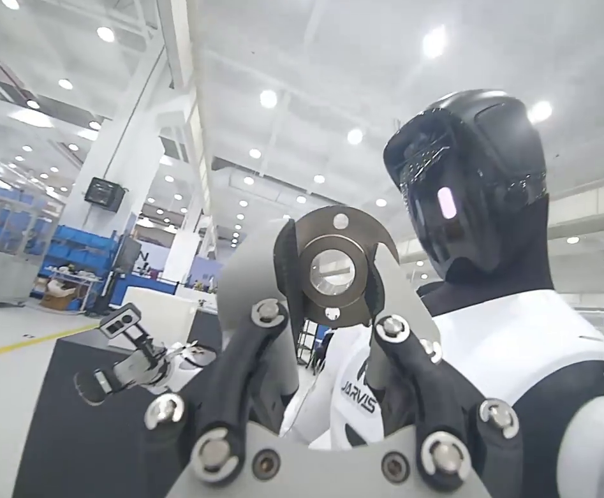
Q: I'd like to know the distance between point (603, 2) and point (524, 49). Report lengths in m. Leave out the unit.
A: 0.820
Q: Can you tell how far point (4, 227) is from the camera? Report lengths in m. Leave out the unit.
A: 4.815
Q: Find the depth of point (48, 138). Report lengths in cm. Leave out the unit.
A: 640.6
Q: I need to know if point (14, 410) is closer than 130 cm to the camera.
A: No.
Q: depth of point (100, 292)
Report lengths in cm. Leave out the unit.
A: 597.9
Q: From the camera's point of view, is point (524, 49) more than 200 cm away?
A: Yes.
